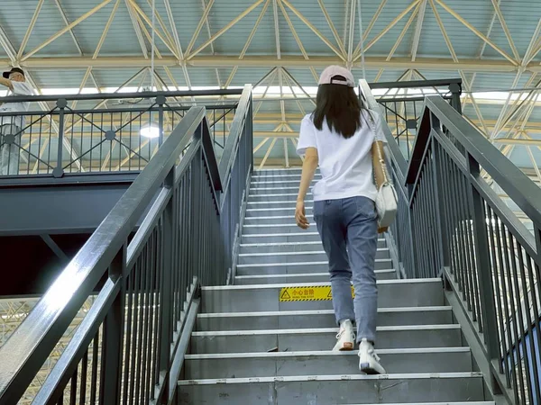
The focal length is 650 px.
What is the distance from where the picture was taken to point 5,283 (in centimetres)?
900

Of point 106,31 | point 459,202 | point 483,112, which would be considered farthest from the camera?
point 483,112

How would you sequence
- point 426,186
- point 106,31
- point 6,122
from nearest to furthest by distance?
1. point 426,186
2. point 6,122
3. point 106,31

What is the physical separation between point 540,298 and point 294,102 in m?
16.0

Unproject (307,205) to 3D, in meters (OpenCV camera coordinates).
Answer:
(0.44, 0.04, 7.62)

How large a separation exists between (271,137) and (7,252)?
1065 centimetres

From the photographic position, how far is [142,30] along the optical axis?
575 inches

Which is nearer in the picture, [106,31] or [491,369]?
[491,369]

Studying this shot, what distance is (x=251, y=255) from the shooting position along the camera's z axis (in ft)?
19.6

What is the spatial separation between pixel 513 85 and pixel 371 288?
1386 cm

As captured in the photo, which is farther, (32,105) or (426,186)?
(32,105)

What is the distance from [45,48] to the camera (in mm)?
15375

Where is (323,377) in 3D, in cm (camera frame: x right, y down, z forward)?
(25, 82, 307)

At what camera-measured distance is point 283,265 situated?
5652 mm

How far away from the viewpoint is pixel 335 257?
3486 mm

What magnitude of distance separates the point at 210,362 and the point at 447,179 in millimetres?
1722

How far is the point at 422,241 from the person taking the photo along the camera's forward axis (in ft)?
15.3

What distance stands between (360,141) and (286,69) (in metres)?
13.1

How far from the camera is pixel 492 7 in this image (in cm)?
1377

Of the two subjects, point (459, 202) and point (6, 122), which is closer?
point (459, 202)

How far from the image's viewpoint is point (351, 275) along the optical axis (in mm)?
3500

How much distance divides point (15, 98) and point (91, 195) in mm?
1677

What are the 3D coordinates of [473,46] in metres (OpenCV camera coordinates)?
(4.67, -3.59, 15.05)
